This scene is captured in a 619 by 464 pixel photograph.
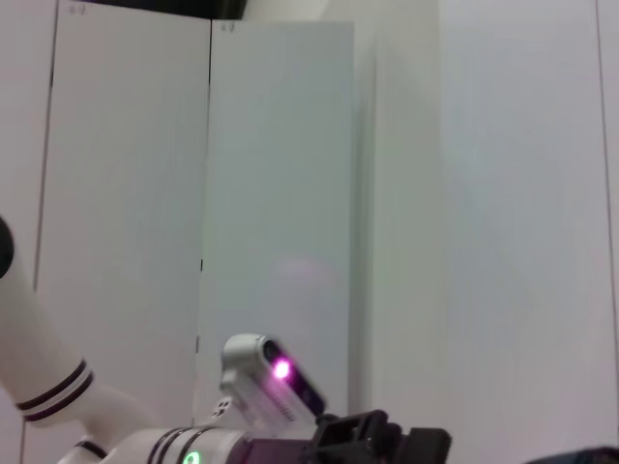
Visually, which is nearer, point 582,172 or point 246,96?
point 582,172

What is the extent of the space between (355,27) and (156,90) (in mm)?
577

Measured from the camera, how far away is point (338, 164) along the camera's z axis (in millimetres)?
1518

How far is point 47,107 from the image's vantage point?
1495 mm

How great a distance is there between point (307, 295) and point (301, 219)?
194 millimetres

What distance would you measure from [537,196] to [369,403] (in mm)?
763

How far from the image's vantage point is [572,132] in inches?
28.93

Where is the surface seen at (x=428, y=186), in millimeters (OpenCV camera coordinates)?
(219, -93, 1136)

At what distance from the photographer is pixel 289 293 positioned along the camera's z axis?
1481 millimetres

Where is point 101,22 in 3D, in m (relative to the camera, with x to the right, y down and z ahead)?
(-0.559, -0.552, 1.541)

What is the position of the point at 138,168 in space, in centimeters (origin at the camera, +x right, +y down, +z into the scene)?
(-45.5, -16.9, 151.1)

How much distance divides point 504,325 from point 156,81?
3.655 feet

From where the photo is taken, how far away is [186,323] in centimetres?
147.0

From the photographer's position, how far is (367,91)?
1.536m

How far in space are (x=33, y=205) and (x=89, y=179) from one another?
0.146 metres

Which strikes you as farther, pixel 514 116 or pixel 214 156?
pixel 214 156

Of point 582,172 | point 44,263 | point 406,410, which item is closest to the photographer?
point 582,172

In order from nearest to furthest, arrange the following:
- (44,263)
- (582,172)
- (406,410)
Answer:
(582,172)
(406,410)
(44,263)

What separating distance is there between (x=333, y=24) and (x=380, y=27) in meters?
0.153

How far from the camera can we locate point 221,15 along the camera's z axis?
4.030 m

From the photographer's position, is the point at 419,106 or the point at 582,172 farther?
the point at 419,106

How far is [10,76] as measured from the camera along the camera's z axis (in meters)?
1.479

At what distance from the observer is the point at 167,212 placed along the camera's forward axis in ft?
4.931
